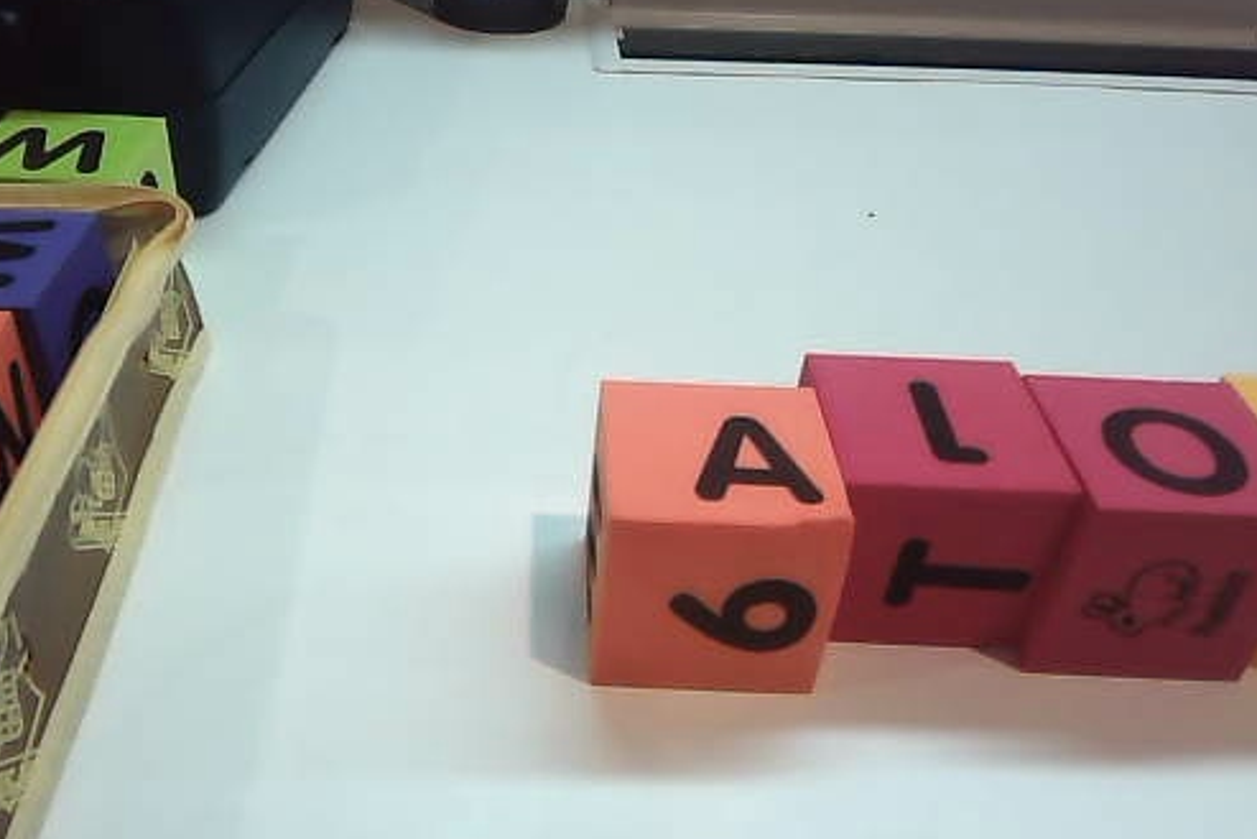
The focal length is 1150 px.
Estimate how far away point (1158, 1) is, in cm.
65.4
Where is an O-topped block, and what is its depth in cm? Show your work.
Pixel: (1184, 557)
Endpoints: (1158, 677), (1169, 384)
Size in pixels = √((1169 - 1158)² + (677 - 384)²) = 293 px
Real size ≈ 6.9 cm
Distance = focal length · real size / size in pixels = 1150 · 6.9 / 293 = 27.1 cm
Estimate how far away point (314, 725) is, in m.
0.256
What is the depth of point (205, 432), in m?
0.341
